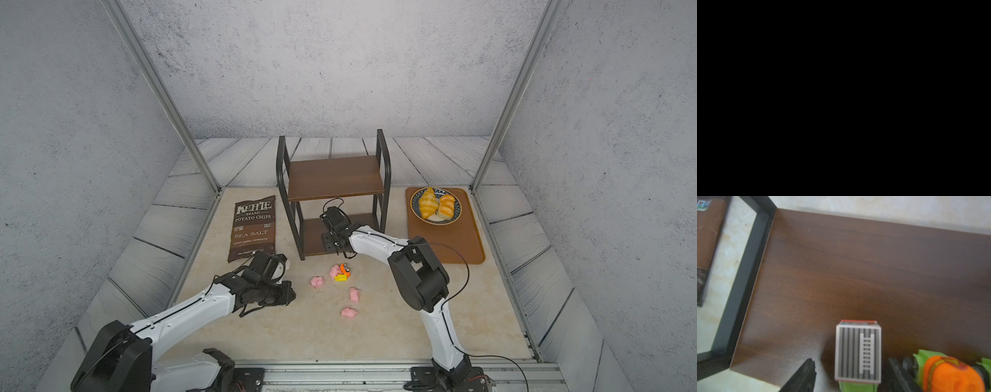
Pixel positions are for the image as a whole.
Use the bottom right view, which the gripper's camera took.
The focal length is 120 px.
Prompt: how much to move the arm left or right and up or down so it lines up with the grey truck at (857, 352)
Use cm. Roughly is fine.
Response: Move 0 cm to the left and 3 cm up.

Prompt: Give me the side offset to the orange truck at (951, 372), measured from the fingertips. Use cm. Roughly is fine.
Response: Just about 5 cm to the right.

